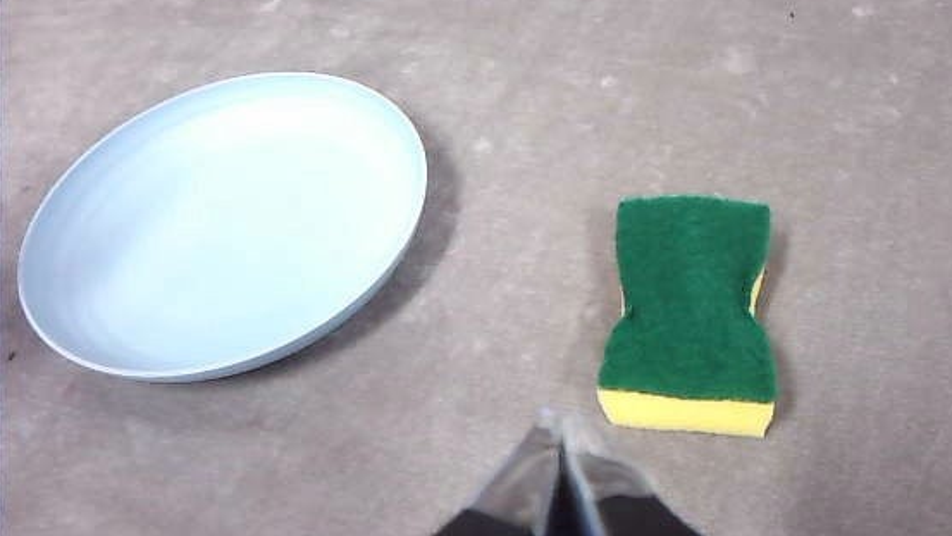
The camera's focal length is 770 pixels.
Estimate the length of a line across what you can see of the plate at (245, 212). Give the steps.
Real size ≈ 19.9 cm
Edge pixels: (32, 325), (415, 133)
Size in the image = √((415 − 32)² + (325 − 133)²) = 428 px
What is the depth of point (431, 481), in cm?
31.4
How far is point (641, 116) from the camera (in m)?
0.432
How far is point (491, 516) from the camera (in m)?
0.094
